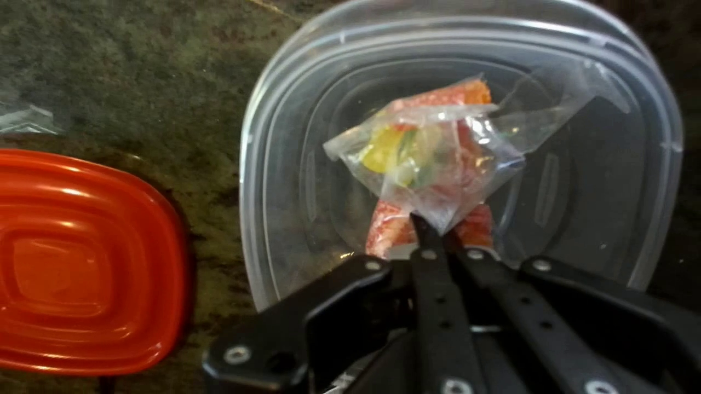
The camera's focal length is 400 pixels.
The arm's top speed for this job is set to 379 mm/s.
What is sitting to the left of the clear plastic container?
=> A red lid is lying to the left of the clear container.
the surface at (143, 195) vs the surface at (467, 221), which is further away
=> the surface at (143, 195)
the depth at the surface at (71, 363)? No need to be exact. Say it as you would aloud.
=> twenty-eight centimetres
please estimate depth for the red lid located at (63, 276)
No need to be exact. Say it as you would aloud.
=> twenty-five centimetres
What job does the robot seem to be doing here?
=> Moving wrapped items into or out of a container
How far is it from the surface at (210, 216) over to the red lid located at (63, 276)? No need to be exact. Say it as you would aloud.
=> ten centimetres
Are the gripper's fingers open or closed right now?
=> The gripper looks closed, with its fingertips together on a piece of clear wrapper.
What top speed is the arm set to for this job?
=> The arm's top speed is set to 379 mm/s.
